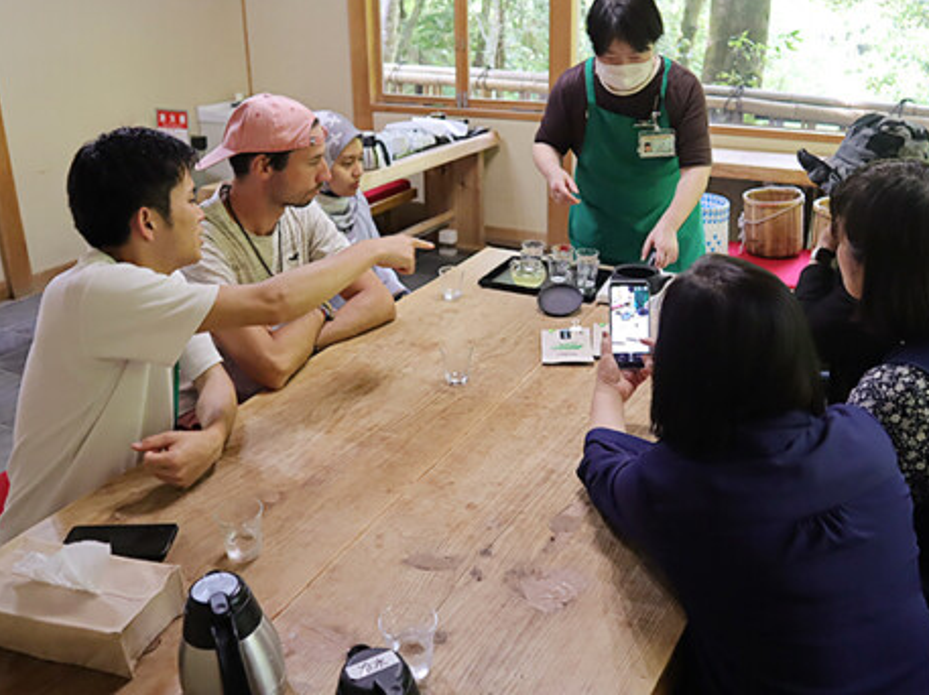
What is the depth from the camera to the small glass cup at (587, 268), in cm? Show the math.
Edges: (582, 248), (584, 293)
Real size across the view: about 12.4 cm
Apparent size = sqrt((584 - 582)^2 + (293 - 248)^2) = 45 px
Focal length: about 850 px
Distance = focal length * real size / apparent size = 850 * 12.4 / 45 = 234.2 cm
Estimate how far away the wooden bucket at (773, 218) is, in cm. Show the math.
Edges: (773, 185), (773, 259)
Real size across the view: about 28.9 cm
Apparent size = 259 - 185 = 74 px
Distance = focal length * real size / apparent size = 850 * 28.9 / 74 = 332.0 cm
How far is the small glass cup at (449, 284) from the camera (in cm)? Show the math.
Edges: (450, 266), (450, 302)
Real size across the view: about 9.9 cm
Apparent size = 302 - 266 = 36 px
Distance = focal length * real size / apparent size = 850 * 9.9 / 36 = 233.8 cm
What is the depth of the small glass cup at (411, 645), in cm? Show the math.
Edges: (418, 607), (418, 684)
Real size across the view: about 9.6 cm
Apparent size = 684 - 607 = 77 px
Distance = focal length * real size / apparent size = 850 * 9.6 / 77 = 106.0 cm
